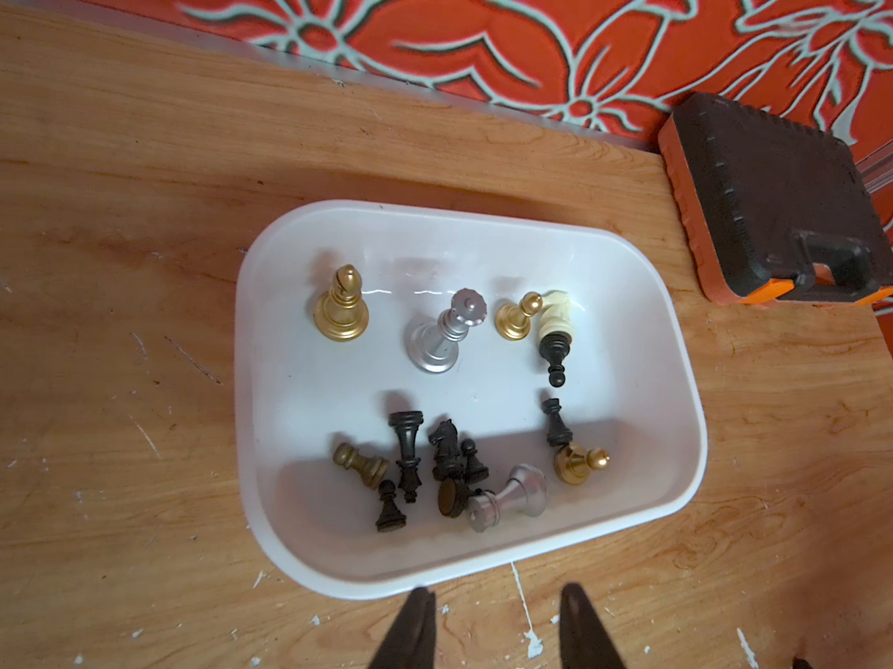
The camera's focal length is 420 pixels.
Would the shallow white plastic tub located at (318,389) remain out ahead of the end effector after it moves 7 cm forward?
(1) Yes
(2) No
1
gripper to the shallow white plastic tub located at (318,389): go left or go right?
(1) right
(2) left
2
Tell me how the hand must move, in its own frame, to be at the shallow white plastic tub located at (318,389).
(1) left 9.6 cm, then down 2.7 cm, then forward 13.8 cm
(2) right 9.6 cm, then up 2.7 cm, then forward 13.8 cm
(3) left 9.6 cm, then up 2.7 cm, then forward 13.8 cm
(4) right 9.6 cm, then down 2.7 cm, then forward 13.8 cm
1
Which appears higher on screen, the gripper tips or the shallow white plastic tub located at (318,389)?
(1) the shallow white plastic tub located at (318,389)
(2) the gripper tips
1
